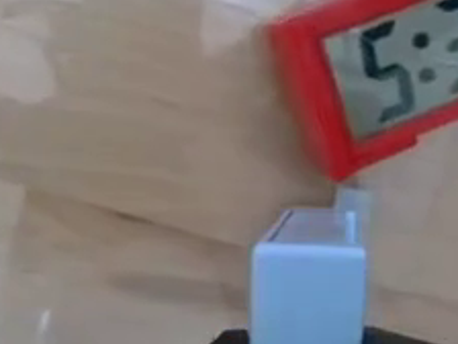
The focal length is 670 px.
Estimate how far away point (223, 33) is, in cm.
14.3
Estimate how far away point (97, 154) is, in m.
0.146
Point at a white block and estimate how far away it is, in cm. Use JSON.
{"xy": [309, 259], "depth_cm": 9.5}
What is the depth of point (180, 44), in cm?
14.2
